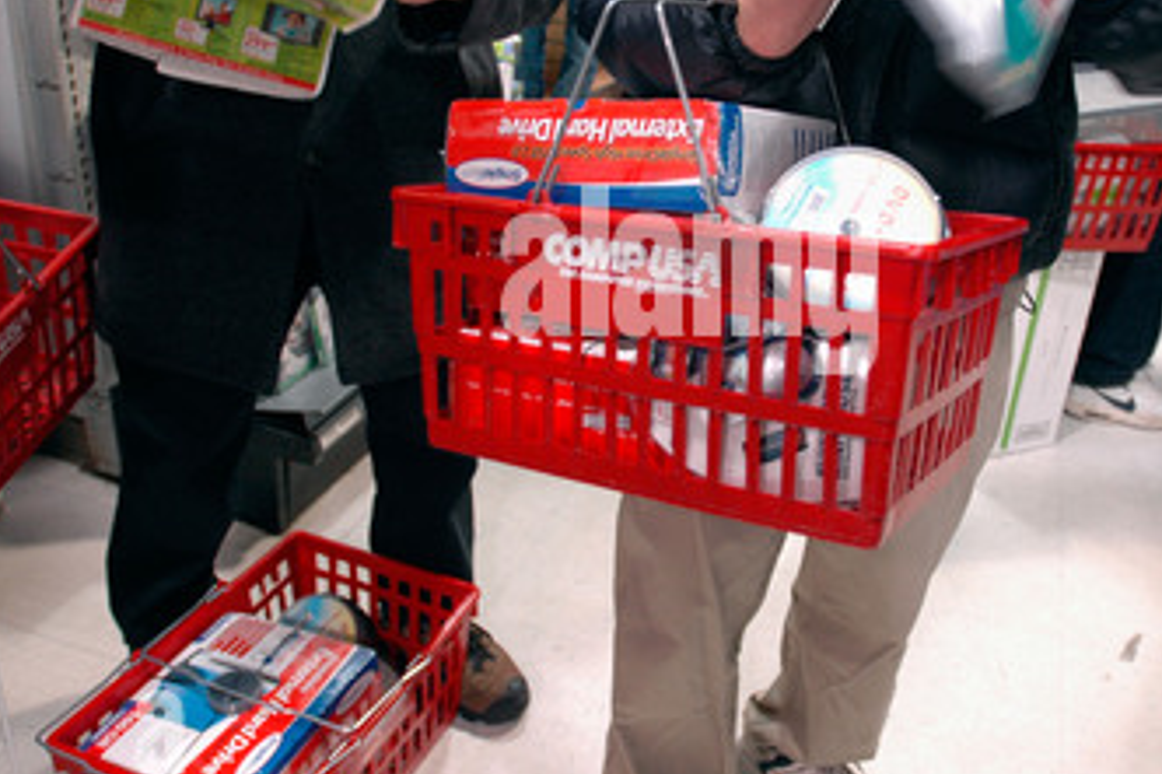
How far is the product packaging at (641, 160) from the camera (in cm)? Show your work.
Edges: (449, 115), (836, 142)
True size ≈ 30.8 cm
Size in the image = √((836 - 449)² + (142 - 115)²) = 388 px
Focal length ≈ 1030 px
Depth = focal length · true size / size in the image = 1030 · 30.8 / 388 = 81.8 cm
